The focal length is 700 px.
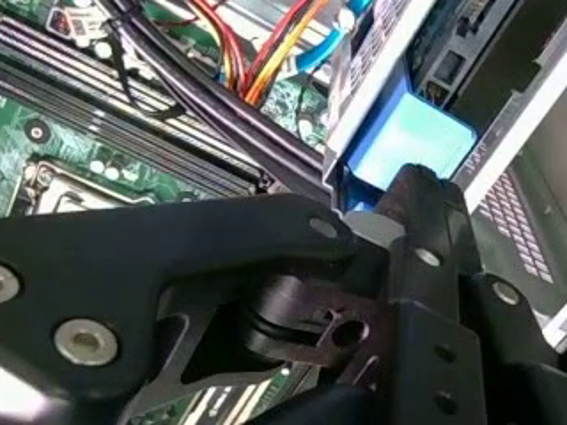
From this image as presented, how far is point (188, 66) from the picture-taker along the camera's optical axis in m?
0.258

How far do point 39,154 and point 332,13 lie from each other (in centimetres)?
16.0

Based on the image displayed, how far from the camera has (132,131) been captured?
1.092 feet

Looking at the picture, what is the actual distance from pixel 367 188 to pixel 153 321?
0.383 feet

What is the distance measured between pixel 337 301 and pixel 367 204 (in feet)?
0.263

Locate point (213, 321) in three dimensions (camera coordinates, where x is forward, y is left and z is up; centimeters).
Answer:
(10.9, 1.1, -1.7)

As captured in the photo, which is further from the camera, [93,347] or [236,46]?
[236,46]

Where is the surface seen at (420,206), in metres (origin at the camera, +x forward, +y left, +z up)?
(0.139, -0.028, 0.001)

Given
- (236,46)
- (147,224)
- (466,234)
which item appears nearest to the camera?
(147,224)

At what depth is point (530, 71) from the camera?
6.70 inches

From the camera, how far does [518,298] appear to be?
0.409ft

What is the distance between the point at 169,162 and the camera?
339mm

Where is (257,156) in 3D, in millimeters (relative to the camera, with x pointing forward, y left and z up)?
(263, 9, 20)

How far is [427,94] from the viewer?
175mm

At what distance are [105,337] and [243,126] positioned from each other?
18.8 centimetres

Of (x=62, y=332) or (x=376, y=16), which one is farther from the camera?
(x=376, y=16)

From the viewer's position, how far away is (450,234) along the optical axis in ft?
0.442

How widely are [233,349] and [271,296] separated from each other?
11mm

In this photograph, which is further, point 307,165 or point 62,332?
point 307,165

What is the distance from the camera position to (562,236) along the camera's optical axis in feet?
0.817

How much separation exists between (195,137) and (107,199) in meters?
0.056

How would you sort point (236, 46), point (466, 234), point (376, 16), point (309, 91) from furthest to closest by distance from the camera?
1. point (309, 91)
2. point (236, 46)
3. point (376, 16)
4. point (466, 234)

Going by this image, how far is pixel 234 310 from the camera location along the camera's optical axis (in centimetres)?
11.0
